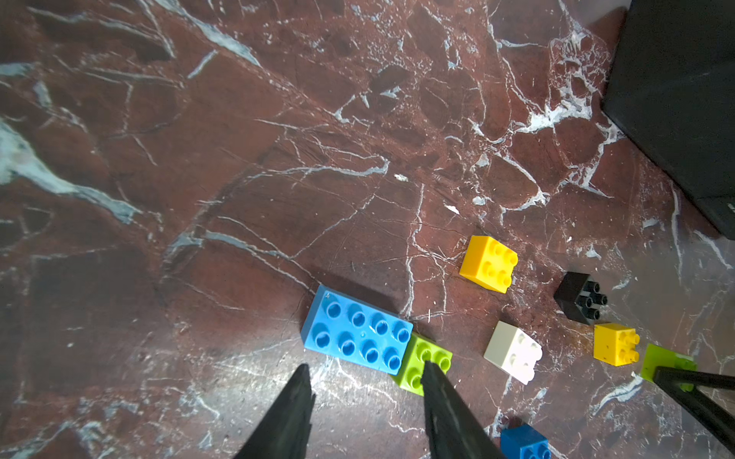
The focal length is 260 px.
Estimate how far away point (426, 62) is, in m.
0.196
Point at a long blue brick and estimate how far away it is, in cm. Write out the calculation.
Pixel: (355, 336)
Edge pixels: (308, 314), (405, 354)
Span in the image = √((405 − 308)² + (354 − 314)²) = 105 px
True span ≈ 6.7 cm
Distance from the camera = focal length × true span ÷ span in the image = 260 × 6.7 ÷ 105 = 16.6 cm
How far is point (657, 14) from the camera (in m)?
0.250
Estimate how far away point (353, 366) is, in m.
0.172
